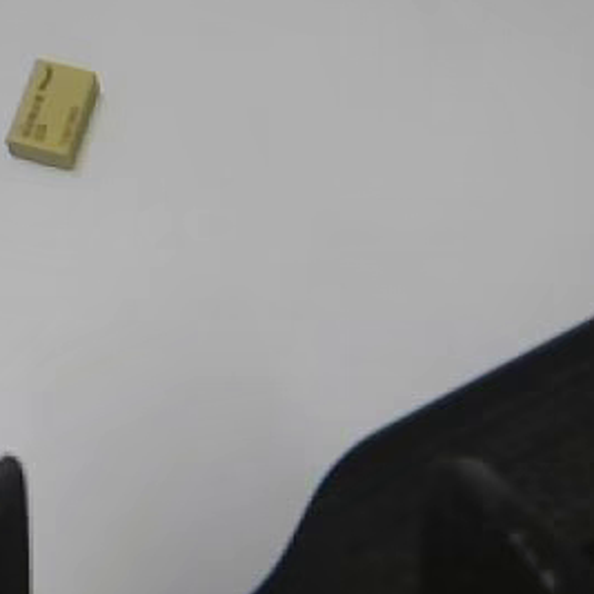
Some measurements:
What is the true length of the small yellow eraser at column 61, row 94, not its size in pixels?
A: 0.021 m
B: 0.034 m
Answer:
B
Is the small yellow eraser at column 61, row 94 more than 0.049 m in width?
A: No
B: Yes
Answer:
A
Say the depth of the small yellow eraser at column 61, row 94.
A: 0.596 m
B: 0.210 m
C: 0.125 m
D: 0.354 m
Answer:
D
